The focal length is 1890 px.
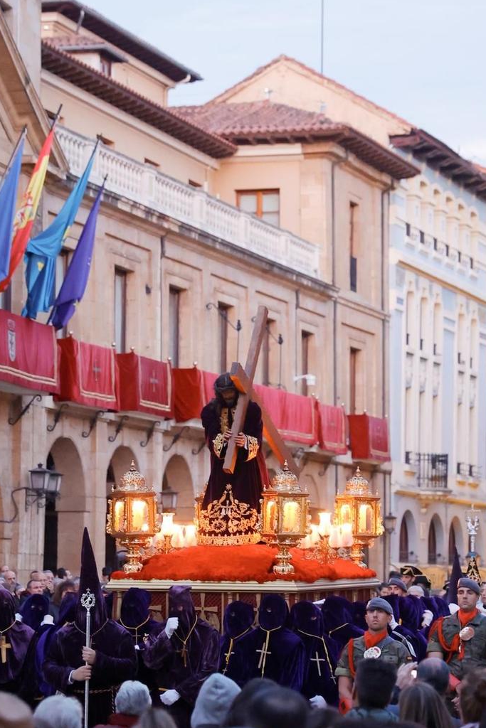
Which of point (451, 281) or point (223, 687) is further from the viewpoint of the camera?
point (451, 281)

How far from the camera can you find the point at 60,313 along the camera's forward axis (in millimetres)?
30416

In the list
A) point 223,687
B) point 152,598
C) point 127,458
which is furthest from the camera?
point 127,458

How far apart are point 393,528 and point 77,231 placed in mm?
17760

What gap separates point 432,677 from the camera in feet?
30.3

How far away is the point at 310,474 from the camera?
44.0 m

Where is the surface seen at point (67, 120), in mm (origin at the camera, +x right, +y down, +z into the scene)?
(-3442, -4784, 37588)

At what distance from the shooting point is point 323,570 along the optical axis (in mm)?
18413

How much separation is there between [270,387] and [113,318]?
6.25 metres

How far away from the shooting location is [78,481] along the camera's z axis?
33.7 m

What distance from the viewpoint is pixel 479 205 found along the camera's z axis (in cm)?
6012

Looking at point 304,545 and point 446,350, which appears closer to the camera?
point 304,545

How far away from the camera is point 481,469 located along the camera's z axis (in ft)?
193

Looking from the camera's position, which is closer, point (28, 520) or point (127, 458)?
point (28, 520)

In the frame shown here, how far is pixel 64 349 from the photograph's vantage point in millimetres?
31622

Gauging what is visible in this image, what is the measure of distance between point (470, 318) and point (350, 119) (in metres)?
9.12

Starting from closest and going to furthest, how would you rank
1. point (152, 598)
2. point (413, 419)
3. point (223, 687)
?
point (223, 687), point (152, 598), point (413, 419)

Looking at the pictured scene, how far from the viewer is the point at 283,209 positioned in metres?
46.7

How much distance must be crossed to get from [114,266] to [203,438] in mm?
4497

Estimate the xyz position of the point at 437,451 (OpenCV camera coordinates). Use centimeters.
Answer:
(563, 253, 5461)

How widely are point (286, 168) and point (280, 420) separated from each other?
9.24 m

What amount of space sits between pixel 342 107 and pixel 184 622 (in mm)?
39241

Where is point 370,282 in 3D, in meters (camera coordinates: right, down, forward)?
(3.32, -2.12, 49.49)
